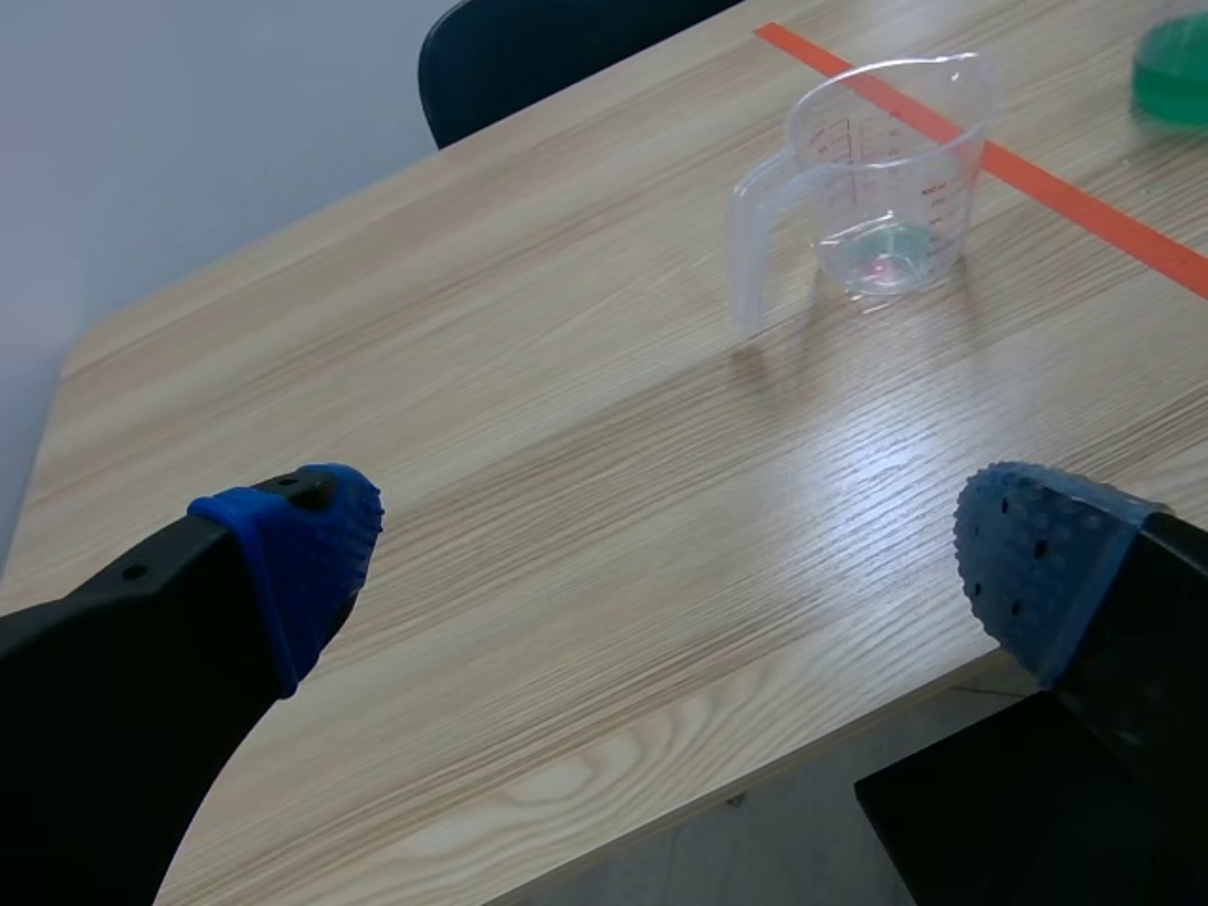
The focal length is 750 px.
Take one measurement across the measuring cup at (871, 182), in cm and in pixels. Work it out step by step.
Physical size ≈ 11.4 cm
Edges: (727, 224), (980, 152)
Size in pixels = √((980 - 727)² + (224 - 152)²) = 263 px
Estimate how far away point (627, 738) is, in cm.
28.9
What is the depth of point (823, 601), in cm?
29.8
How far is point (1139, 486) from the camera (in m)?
0.286
